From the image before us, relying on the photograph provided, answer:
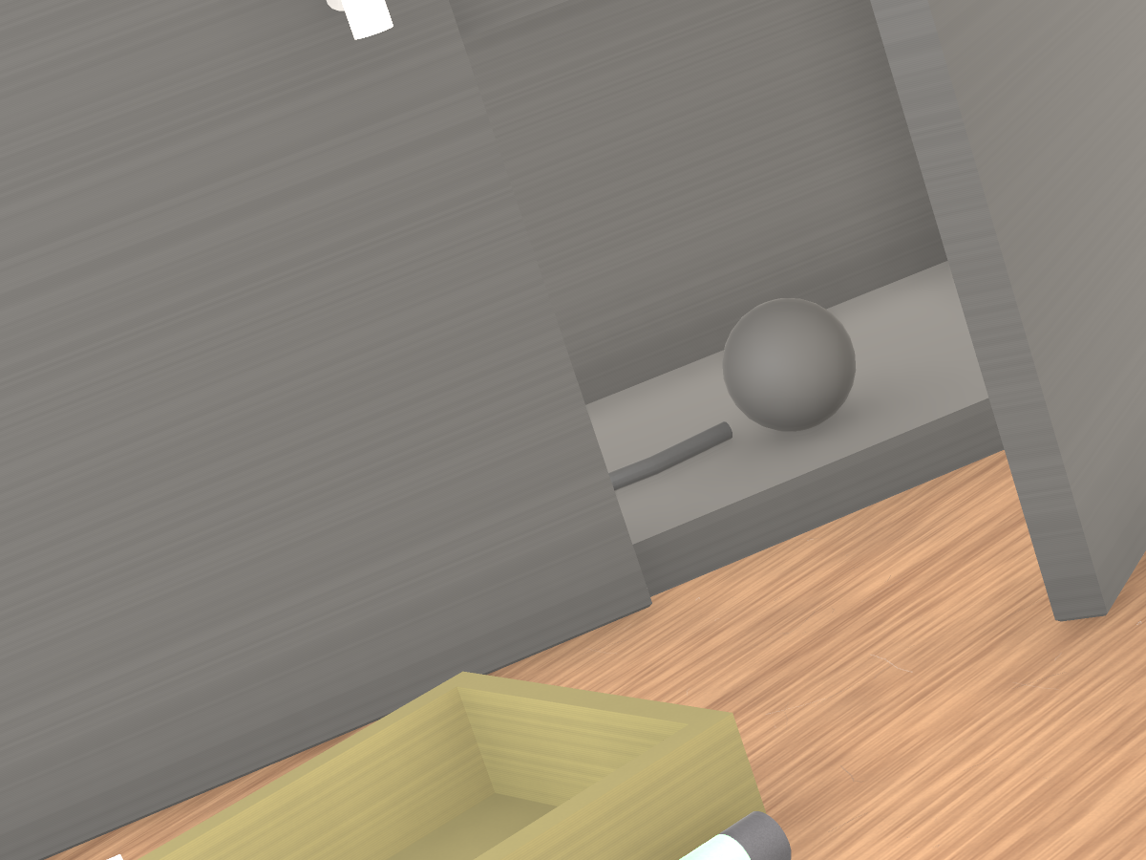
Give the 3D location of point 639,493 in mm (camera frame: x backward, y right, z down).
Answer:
(-872, 21, 20)

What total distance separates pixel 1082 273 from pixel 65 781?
31.5 cm

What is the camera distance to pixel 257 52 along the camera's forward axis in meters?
0.75

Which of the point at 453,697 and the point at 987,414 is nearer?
the point at 453,697

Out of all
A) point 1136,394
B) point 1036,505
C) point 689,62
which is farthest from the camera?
point 689,62

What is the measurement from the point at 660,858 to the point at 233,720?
0.684ft

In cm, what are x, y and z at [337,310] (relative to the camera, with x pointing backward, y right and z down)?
(-77.1, -6.6, -3.4)

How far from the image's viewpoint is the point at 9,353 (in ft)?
2.45

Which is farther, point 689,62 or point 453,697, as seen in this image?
point 689,62

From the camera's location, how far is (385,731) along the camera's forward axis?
2.254 ft

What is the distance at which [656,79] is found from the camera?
0.99 meters

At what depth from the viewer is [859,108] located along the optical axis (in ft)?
3.33

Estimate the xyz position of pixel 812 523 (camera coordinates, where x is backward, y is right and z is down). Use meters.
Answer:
(-0.838, 0.073, 0.029)

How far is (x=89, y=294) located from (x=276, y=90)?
76 mm

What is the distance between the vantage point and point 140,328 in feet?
2.48

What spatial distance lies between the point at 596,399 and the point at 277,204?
0.27 metres

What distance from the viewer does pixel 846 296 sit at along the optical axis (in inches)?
40.41

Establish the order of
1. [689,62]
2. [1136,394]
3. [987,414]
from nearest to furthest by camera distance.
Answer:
[1136,394] → [987,414] → [689,62]

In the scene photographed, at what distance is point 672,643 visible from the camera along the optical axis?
2.563 feet

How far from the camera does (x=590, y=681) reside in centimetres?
77.3

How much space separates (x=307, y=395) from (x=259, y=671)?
0.08 m

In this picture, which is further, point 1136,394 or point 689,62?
point 689,62

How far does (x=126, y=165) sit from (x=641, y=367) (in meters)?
0.30
